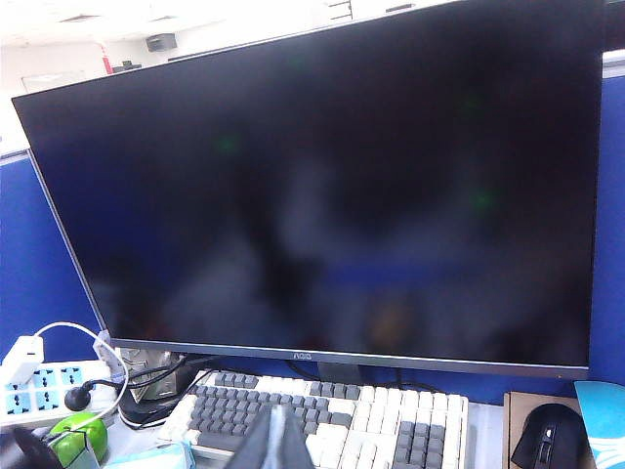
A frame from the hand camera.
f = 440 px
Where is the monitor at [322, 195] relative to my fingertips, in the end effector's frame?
Right by 0.6cm, then down by 12.1cm, then forward by 34.1cm.
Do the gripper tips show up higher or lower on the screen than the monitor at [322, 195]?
Lower.
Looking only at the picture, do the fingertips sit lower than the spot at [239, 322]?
Yes.
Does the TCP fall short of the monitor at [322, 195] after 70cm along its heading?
No.
